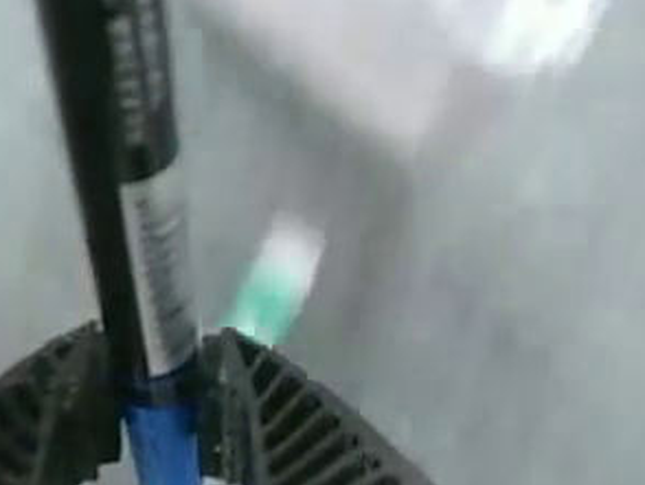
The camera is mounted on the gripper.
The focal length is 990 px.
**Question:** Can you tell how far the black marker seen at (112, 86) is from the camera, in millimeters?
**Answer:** The depth of the black marker seen at (112, 86) is 96 mm.

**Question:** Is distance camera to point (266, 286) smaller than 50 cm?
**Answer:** yes

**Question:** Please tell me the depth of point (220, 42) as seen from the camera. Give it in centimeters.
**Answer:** In camera coordinates, point (220, 42) has a depth of 35.3 cm.

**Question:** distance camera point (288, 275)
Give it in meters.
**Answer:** The distance between the lens and point (288, 275) is 0.332 m.

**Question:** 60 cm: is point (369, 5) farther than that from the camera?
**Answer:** no

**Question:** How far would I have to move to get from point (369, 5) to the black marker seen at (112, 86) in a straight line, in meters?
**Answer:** Point (369, 5) and the black marker seen at (112, 86) are 0.288 m apart.

